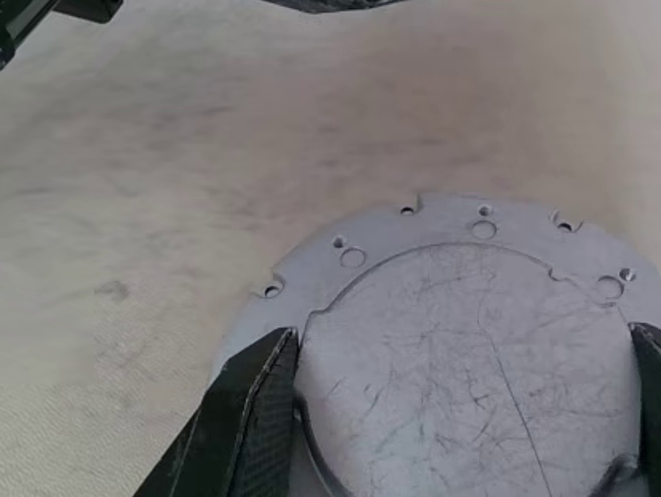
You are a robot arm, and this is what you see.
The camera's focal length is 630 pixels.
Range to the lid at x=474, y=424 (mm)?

About 92 millimeters

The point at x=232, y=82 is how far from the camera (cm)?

About 22 centimeters

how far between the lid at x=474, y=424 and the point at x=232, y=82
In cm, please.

About 16 centimeters

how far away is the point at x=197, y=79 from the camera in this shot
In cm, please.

About 22 centimeters

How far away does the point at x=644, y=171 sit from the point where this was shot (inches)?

About 7 inches

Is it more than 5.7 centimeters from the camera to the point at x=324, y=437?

Yes

